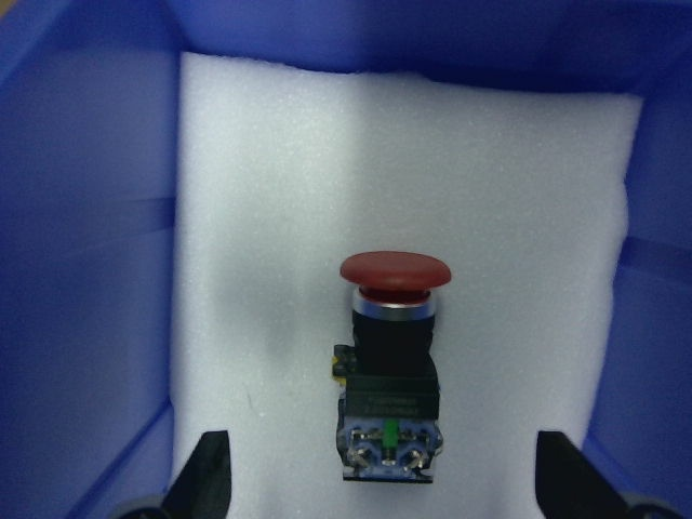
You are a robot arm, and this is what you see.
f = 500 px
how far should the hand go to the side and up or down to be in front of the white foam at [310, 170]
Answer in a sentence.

You point straight at the white foam after moving 0.027 m left and 0.088 m up.

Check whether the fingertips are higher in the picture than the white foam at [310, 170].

No.

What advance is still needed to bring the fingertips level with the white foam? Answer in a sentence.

The white foam lies ahead of the gripper tips, along the gripper axis, by 0.041 m.

